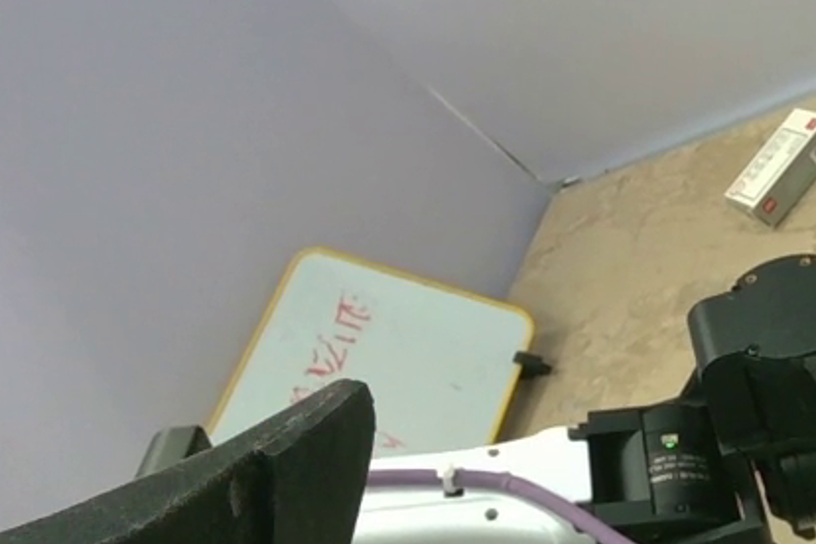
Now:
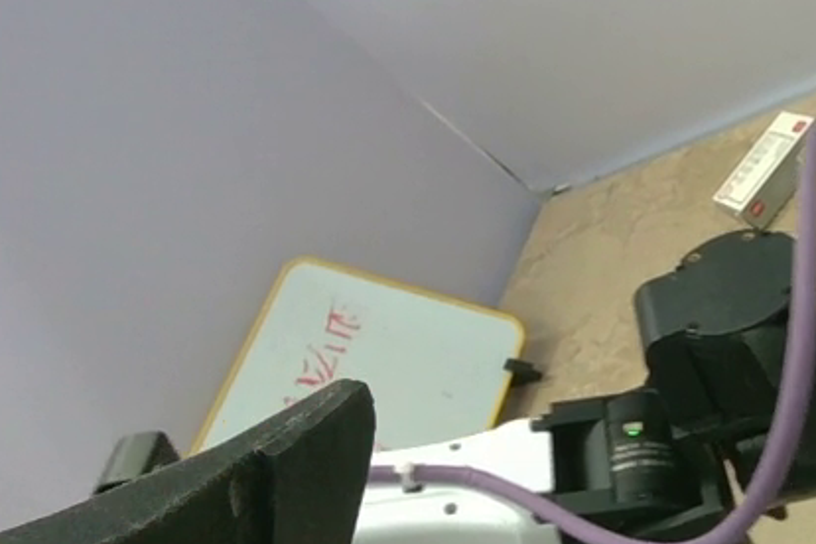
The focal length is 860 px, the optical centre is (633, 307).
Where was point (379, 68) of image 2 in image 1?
[390, 57]
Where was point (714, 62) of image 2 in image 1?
[727, 56]
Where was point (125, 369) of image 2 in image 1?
[136, 358]
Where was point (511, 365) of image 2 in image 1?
[520, 358]
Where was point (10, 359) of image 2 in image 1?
[23, 347]
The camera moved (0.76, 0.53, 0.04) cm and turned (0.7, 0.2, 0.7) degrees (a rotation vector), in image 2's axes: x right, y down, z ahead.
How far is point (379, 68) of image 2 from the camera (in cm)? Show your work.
In image 1: (390, 57)
Lens distortion: small
Corrected for the turn = (390, 57) rotated by (-0.7, -0.2, -0.7) degrees = (385, 71)
Parallax in x = 385 - 379 = 6 px, too small to triangulate
Depth ~ 107.3 cm
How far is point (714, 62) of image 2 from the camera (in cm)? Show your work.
In image 1: (727, 56)
Lens distortion: small
Corrected for the turn = (727, 56) rotated by (-0.7, -0.2, -0.7) degrees = (721, 66)
Parallax in x = 721 - 714 = 7 px, too small to triangulate
Depth ~ 90.6 cm
